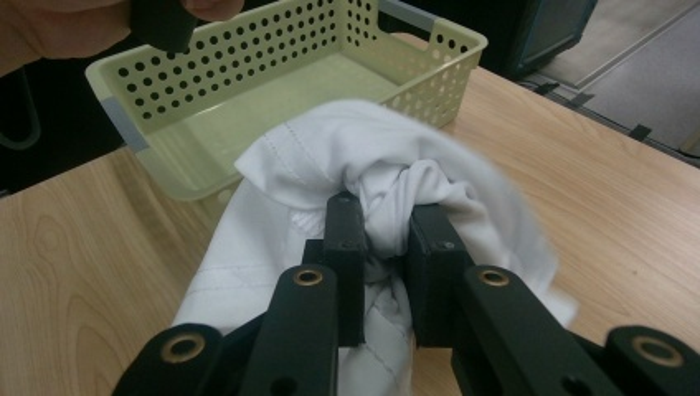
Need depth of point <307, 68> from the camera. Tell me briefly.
Looking through the camera, point <307, 68> is about 0.448 m away.
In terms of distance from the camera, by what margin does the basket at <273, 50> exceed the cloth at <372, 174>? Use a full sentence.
Measured from the camera, the basket at <273, 50> sits behind the cloth at <372, 174> by 0.308 m.
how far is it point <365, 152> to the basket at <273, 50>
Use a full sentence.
The straight-line distance between point <365, 152> and the basket at <273, 50> is 0.358 m.
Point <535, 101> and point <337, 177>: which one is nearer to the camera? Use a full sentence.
When point <535, 101> and point <337, 177> are compared by distance to the camera, the closer is point <337, 177>.
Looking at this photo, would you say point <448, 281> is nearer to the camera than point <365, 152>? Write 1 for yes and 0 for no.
1
